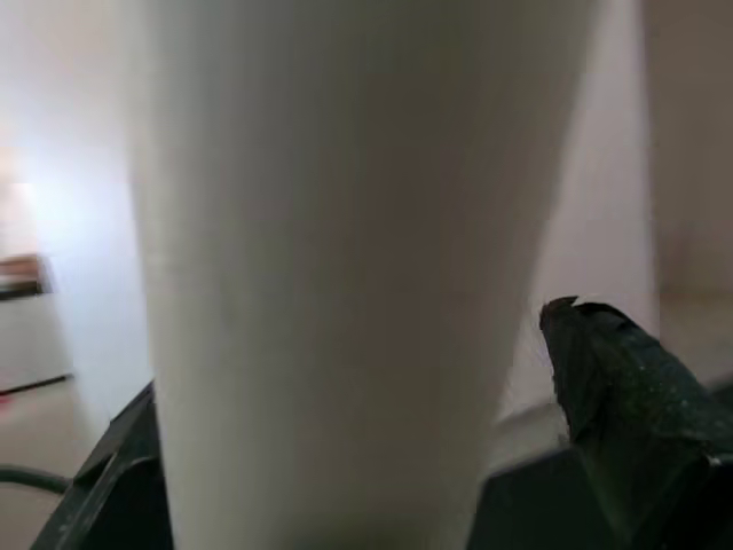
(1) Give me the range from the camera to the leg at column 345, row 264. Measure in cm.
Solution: Somewhere near 4.8 centimetres.
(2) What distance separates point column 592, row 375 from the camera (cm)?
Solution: It's about 7.4 centimetres away.
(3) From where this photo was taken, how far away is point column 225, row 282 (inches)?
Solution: Its depth is about 2.6 inches.
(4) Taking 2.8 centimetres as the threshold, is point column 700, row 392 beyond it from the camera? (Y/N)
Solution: Y
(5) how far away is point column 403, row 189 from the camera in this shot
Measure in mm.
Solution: Depth: 46 millimetres.
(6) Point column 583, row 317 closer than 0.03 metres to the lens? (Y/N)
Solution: N
